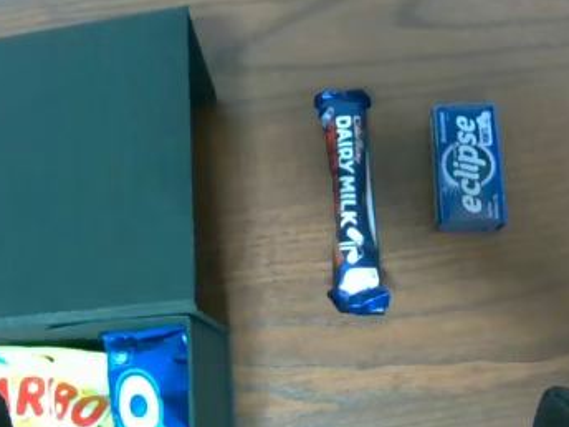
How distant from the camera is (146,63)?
308 mm

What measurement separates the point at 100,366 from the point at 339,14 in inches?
11.45

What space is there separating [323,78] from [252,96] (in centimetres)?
5.2

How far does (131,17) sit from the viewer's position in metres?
0.321

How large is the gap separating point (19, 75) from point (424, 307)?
279 mm

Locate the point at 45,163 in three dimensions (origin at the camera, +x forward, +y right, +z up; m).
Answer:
(0.293, -0.132, 0.028)

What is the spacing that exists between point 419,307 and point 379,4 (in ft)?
0.722

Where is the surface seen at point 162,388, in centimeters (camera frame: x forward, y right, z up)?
(26.7, -6.2, -8.9)

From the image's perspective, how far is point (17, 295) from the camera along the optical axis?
269 mm

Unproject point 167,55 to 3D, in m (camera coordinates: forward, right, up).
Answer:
(0.308, -0.067, 0.090)

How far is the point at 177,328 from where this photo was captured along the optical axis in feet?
0.930

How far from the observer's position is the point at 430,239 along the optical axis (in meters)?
0.337

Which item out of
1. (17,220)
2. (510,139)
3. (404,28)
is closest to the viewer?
(17,220)

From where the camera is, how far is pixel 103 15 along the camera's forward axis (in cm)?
42.3

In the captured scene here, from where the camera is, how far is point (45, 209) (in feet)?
0.929

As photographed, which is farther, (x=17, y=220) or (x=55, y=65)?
(x=55, y=65)

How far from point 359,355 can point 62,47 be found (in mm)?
256

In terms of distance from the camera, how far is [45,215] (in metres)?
0.282

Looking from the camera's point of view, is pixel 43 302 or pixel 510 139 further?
pixel 510 139

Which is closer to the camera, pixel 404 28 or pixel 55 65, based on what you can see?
pixel 55 65

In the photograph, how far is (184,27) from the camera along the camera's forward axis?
0.314 m

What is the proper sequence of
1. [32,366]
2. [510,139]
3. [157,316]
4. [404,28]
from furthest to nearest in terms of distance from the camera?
[404,28] → [510,139] → [32,366] → [157,316]

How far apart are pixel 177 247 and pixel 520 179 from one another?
8.61 inches
